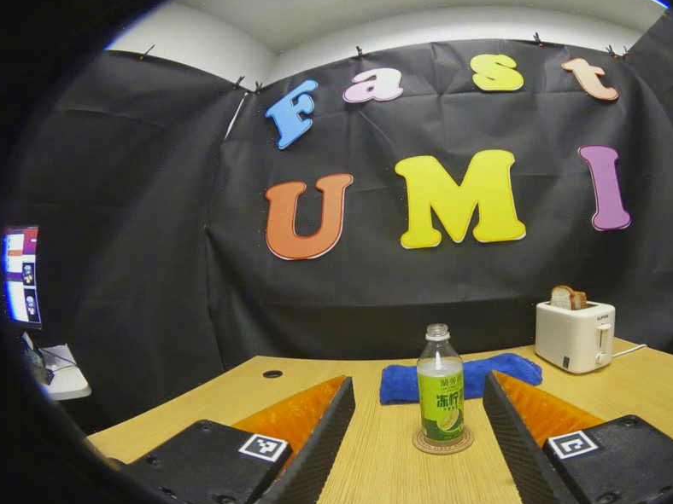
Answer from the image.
Give me the range from the camera to point [510, 323].
Answer: roughly 55.0 centimetres
Depth comparison between point [422, 366] and point [639, 234]: which is farther?
Answer: point [639, 234]
Tell me the distance from the viewpoint to point [237, 291].
Answer: roughly 84.0 centimetres
So is point [323, 86] further from the camera than 45 centimetres, would you say?
Answer: yes
Let me know how far beyond point [552, 302] point [275, 268] sits along the viewing direction.
Answer: roughly 31.6 centimetres
